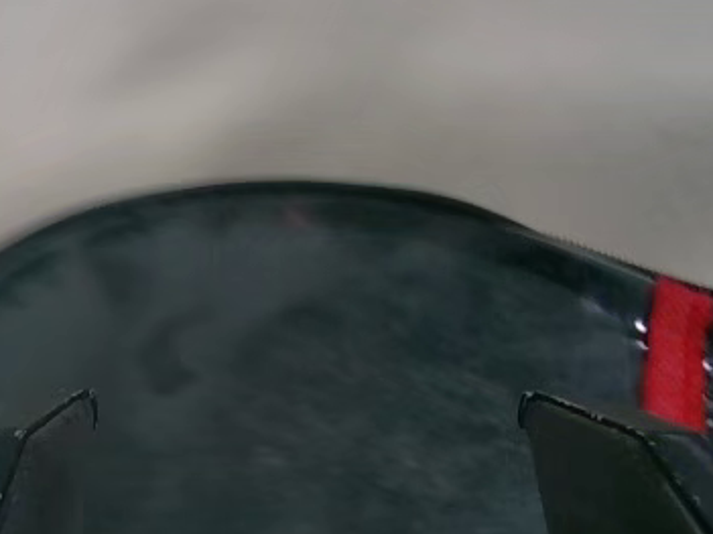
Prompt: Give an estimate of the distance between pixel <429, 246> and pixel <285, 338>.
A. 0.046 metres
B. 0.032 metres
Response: A

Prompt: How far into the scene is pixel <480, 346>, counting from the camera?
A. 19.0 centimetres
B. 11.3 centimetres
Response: A

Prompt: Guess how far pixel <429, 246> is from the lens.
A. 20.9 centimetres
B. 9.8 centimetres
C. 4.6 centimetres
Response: A

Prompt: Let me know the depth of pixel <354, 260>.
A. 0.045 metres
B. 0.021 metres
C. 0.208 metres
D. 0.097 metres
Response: C

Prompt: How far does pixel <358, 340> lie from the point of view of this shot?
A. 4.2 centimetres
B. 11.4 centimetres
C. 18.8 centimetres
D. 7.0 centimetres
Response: C

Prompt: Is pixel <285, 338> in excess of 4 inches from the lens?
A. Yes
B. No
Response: A

